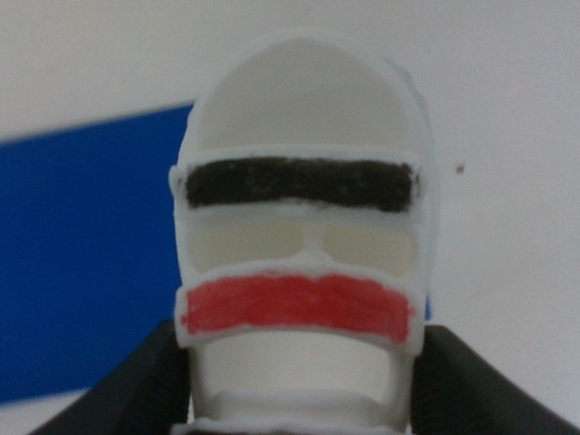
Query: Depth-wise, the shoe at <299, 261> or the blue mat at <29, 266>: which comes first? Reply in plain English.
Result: Out of the shoe at <299, 261> and the blue mat at <29, 266>, closest to the camera is the shoe.
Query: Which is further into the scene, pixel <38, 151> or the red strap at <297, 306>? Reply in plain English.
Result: Between the red strap at <297, 306> and pixel <38, 151>, the one that lies farther from the camera is pixel <38, 151>.
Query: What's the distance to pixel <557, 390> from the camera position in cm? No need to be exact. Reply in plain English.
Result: From the lens, pixel <557, 390> is about 21 centimetres away.
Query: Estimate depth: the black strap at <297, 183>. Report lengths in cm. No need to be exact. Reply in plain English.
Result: The black strap at <297, 183> sits 9 centimetres from the camera.
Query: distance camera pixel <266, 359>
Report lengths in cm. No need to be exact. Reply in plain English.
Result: The depth at pixel <266, 359> is 9 centimetres.
